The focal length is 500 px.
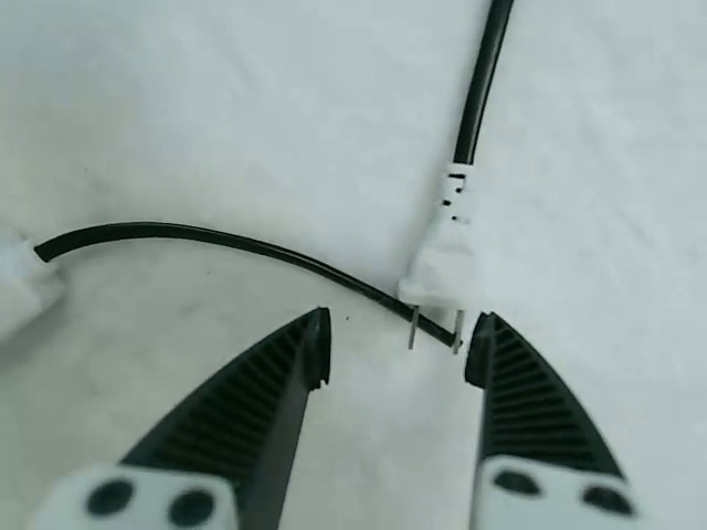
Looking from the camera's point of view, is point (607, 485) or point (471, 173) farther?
point (471, 173)

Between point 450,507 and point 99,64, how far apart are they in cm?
17.5

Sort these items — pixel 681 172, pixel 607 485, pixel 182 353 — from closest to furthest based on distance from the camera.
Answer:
1. pixel 607 485
2. pixel 681 172
3. pixel 182 353

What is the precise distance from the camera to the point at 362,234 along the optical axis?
0.145 metres

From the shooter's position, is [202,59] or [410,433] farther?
[410,433]

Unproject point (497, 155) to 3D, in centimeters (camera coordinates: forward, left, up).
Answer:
(13.4, -3.6, 3.0)

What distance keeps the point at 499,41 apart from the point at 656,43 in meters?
0.039

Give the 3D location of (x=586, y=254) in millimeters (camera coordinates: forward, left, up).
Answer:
(140, -62, 3)

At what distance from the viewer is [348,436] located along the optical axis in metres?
0.166

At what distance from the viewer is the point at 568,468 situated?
80mm

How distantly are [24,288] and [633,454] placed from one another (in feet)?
0.643

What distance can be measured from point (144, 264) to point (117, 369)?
0.040m

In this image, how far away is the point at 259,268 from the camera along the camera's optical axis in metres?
0.151

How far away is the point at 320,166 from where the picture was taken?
0.459 ft

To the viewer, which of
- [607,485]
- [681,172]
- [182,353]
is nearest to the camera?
[607,485]

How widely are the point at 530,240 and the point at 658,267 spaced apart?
0.118ft

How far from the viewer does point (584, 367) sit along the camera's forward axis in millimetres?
150

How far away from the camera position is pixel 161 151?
5.62 inches

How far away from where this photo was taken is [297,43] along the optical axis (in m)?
0.131

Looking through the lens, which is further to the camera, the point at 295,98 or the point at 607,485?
the point at 295,98

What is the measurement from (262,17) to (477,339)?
0.098m

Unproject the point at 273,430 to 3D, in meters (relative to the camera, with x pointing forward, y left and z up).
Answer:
(0.093, 0.017, -0.031)

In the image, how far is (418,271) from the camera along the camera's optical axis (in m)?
0.145
